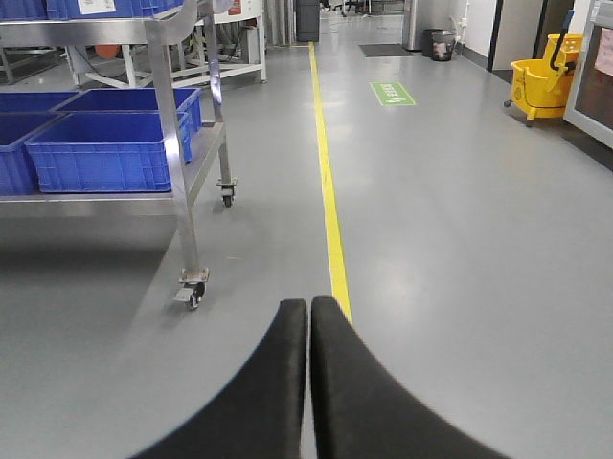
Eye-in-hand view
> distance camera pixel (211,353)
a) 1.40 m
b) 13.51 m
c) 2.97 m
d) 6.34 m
a)
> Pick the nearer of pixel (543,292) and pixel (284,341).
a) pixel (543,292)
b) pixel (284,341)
b)
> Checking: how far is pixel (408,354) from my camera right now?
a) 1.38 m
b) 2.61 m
a)
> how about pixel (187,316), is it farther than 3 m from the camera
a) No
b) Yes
a)
